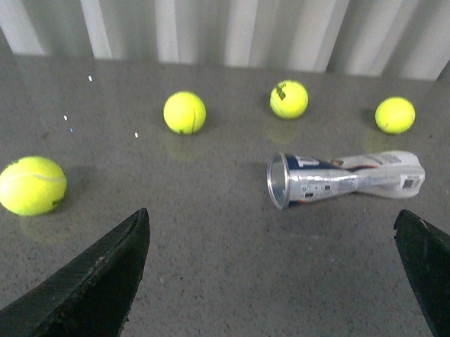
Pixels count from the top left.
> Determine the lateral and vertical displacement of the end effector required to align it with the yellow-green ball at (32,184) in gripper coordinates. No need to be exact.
Left by 24 centimetres / down by 12 centimetres.
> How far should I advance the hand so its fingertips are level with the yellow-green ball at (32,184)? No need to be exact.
19 centimetres.
